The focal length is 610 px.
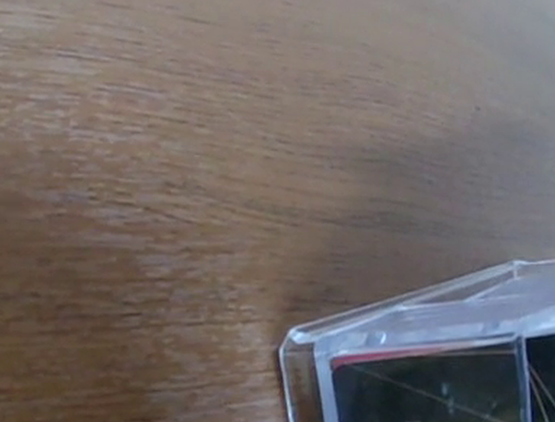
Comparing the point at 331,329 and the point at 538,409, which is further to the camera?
the point at 331,329

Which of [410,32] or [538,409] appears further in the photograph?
[410,32]

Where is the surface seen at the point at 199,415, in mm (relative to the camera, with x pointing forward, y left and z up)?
(105, 14, -36)

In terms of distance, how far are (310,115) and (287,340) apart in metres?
0.048

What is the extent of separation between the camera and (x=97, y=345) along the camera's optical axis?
96mm

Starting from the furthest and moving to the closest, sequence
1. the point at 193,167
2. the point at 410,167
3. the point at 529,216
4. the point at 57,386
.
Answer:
1. the point at 529,216
2. the point at 410,167
3. the point at 193,167
4. the point at 57,386

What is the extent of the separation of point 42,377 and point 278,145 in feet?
0.213

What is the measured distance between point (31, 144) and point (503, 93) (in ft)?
0.484

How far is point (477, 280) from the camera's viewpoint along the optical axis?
0.157 metres

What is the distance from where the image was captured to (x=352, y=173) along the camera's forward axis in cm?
13.6

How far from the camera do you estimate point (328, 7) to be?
141 millimetres

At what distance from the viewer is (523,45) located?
7.92 inches

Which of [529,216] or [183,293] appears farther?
[529,216]

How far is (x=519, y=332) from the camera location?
0.094 meters

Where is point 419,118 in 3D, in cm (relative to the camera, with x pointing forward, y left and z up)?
(15.4, -3.7, 2.4)

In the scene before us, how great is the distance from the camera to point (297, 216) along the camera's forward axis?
0.409ft

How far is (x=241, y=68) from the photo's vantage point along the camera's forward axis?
0.401ft

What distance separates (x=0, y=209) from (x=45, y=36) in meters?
0.032

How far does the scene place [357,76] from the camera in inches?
5.60

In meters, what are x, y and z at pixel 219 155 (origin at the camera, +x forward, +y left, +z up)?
(0.116, 0.011, 0.010)

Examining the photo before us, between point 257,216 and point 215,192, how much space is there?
0.40 inches

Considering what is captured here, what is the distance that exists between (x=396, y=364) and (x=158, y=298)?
4.3cm

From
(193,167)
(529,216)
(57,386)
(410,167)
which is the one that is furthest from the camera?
(529,216)
